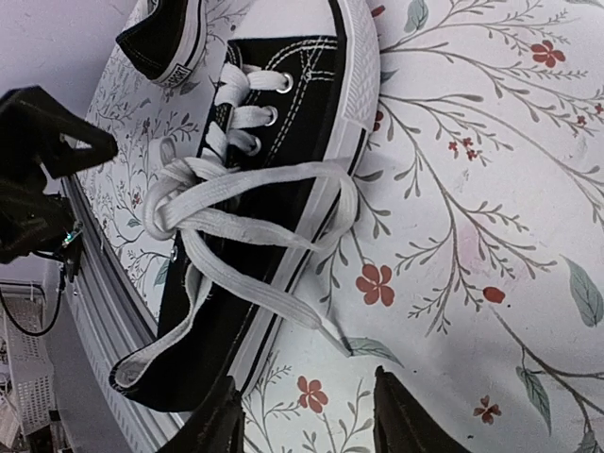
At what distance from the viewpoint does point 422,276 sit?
0.12 meters

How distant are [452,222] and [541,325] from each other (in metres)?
0.05

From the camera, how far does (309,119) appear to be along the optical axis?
0.13m

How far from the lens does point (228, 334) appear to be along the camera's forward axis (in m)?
0.14

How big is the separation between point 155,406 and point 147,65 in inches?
9.68

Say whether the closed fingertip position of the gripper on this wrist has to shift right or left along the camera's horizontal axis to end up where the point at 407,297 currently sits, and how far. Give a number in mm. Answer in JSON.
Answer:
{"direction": "right", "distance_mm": 39}

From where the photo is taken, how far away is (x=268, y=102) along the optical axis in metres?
0.14

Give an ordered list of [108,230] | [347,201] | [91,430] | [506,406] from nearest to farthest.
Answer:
[506,406]
[347,201]
[108,230]
[91,430]

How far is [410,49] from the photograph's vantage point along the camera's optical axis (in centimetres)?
13.1

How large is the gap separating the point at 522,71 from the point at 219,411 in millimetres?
160

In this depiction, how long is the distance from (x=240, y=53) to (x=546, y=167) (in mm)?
144

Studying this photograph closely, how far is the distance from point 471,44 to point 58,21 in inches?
28.26

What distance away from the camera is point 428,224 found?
119 mm

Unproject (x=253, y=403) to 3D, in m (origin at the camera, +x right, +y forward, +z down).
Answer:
(-0.028, 0.161, 0.100)

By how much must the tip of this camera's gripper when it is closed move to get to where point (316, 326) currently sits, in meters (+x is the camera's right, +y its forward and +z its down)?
(0.004, 0.043, -0.008)

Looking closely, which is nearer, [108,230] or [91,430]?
[108,230]

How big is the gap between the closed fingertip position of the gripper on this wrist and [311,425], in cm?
6.3

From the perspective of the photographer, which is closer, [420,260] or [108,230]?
[420,260]

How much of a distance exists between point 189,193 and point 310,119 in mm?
56

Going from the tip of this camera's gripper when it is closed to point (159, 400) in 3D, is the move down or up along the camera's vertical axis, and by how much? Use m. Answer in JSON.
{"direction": "down", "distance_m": 0.038}

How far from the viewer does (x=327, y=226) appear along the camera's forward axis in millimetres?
141

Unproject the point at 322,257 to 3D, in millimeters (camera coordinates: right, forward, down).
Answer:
(8, 147, 15)

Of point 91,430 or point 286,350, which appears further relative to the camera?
point 91,430

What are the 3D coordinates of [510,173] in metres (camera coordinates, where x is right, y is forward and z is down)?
(0.076, 0.101, -0.019)

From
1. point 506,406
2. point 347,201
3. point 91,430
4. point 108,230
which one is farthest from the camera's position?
point 91,430

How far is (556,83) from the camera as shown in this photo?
90 mm

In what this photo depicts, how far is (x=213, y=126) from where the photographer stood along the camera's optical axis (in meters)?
0.13
